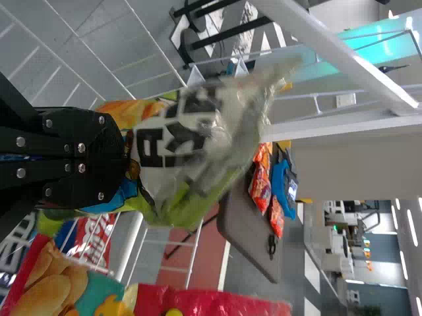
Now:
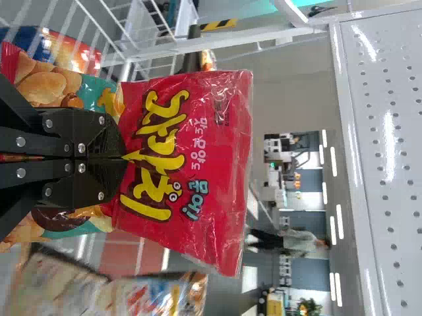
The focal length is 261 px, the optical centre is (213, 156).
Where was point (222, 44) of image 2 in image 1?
[285, 136]
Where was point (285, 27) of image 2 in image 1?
[382, 116]
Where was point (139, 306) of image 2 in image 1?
out of view
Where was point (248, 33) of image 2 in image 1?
[323, 123]
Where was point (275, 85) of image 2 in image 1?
[338, 148]
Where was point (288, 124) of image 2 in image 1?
[355, 189]
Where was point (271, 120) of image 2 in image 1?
[334, 185]
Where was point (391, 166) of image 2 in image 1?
out of view
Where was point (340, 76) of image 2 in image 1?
out of view
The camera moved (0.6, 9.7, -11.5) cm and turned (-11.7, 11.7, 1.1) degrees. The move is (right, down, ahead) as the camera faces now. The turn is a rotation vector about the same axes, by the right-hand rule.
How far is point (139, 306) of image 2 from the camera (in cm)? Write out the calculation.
Same point in image 1: out of view, so can't triangulate
Depth ≈ 23.4 cm
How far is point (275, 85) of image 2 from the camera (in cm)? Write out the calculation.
Same point in image 1: (338, 148)
Lens distortion: small
Without the rotation = (338, 148) rotated by (11.7, -11.7, -1.1) degrees = (279, 94)
Shift in y = 94 - 85 = 9 px, too small to triangulate
Depth ≈ 188.6 cm
